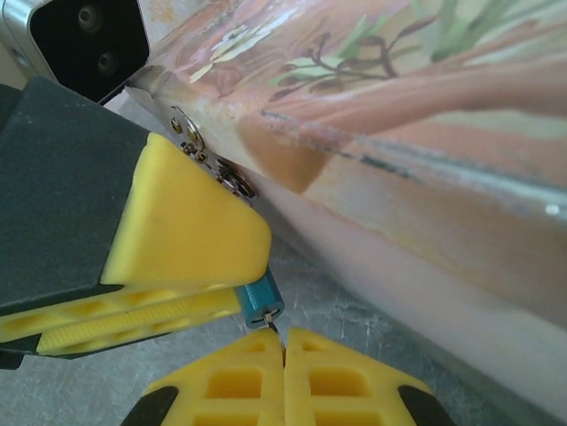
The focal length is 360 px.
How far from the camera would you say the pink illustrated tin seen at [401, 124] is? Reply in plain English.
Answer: The depth is 2.0 in.
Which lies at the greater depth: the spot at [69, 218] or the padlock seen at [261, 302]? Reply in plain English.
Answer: I'd go with the padlock seen at [261, 302].
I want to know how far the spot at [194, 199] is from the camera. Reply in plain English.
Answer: Looks like 3.2 in.
